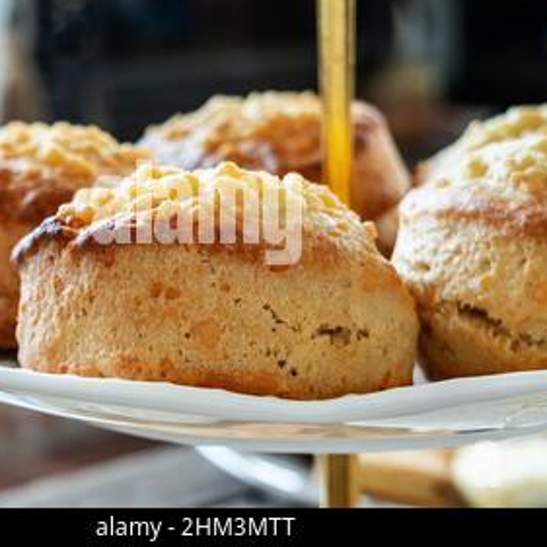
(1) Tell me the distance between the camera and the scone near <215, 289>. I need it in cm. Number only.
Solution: 32.8
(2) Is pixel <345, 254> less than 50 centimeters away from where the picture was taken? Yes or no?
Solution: yes
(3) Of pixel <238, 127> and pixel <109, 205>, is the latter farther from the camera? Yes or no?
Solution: no
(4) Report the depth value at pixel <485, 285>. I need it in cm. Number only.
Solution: 34.3
